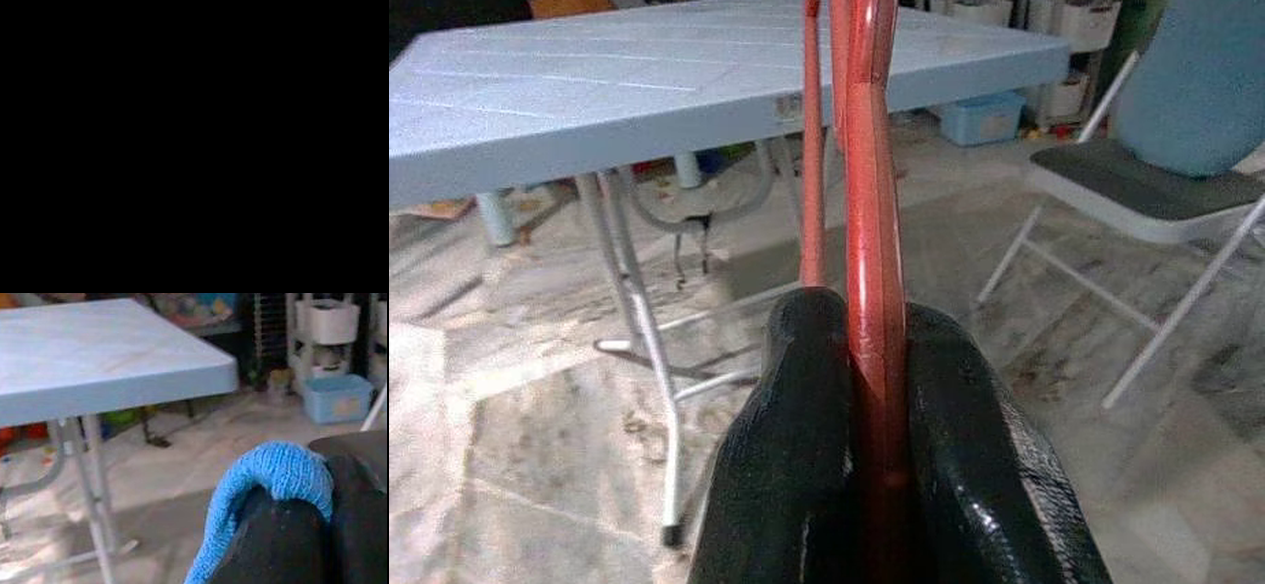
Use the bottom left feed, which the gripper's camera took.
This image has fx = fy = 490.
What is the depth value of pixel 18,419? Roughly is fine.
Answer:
64 cm
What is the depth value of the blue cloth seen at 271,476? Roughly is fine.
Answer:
8 cm
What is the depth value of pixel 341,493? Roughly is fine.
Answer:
8 cm
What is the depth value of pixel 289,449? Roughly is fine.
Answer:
8 cm
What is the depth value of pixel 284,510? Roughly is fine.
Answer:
7 cm
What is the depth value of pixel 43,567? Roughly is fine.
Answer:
125 cm
